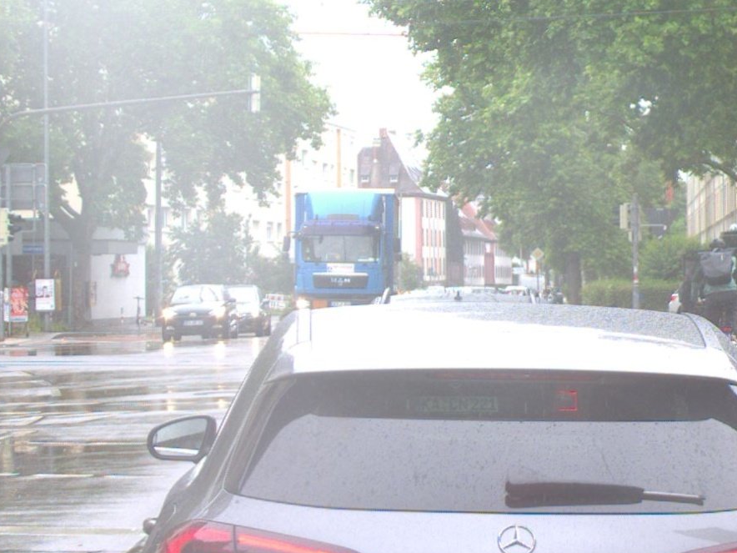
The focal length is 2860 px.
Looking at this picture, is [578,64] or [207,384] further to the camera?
[578,64]

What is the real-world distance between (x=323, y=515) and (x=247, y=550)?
172mm

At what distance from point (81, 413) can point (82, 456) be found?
0.10m

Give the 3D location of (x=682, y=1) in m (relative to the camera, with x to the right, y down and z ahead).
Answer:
(6.60, -5.75, 59.99)

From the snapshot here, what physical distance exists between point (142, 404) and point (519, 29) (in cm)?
5942

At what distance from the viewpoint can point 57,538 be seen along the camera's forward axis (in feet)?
19.1

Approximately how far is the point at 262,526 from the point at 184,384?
33 cm

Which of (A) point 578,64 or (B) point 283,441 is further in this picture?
(A) point 578,64

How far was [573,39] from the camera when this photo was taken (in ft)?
225

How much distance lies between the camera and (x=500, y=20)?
224ft

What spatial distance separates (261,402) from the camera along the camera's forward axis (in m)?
5.80

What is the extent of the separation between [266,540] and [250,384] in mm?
319

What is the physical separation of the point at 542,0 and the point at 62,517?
62.9 meters

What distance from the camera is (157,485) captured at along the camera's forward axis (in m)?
5.74

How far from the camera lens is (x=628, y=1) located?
61.1m

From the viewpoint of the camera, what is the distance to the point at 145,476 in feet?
19.2

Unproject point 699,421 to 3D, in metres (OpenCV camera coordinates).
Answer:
(0.68, 0.29, 5.81)

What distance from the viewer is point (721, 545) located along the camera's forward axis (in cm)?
580

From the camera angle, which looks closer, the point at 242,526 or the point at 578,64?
the point at 242,526

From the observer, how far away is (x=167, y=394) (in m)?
5.88

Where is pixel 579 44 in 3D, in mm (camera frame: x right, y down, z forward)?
(5045, -5517, 68408)
